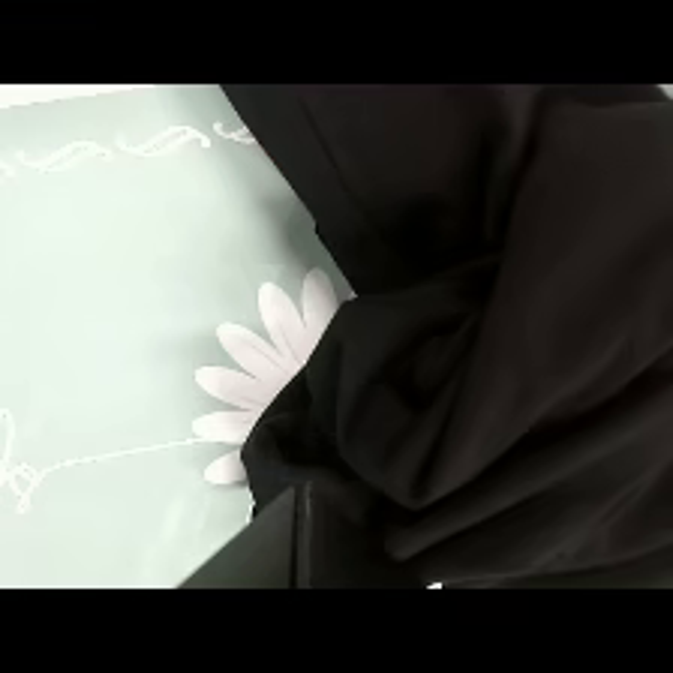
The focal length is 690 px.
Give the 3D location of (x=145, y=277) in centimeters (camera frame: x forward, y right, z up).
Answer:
(27.9, -5.9, 3.9)

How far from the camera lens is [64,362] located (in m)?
0.286

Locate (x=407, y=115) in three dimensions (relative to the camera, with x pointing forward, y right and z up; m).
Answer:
(0.247, 0.041, 0.093)

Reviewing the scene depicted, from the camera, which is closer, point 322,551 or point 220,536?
point 322,551

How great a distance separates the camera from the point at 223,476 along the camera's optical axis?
1.020 ft

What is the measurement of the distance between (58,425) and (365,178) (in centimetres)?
16.3

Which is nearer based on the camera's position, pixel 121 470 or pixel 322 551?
pixel 322 551

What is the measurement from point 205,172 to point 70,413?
11.6 cm

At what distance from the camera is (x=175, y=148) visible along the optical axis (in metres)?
0.266

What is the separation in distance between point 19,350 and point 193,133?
112mm

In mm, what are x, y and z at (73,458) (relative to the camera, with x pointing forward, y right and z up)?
(300, -95, -37)

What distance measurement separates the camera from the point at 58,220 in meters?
0.268

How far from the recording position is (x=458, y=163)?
0.254 m

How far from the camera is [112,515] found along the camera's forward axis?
0.311 metres

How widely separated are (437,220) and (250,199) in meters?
0.074

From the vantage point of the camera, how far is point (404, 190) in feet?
0.841

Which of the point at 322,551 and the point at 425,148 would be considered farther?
the point at 425,148

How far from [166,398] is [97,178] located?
93 millimetres

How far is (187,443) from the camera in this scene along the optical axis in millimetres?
304

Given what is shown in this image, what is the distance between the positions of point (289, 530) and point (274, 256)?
14.8 cm

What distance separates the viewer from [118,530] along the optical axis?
314mm
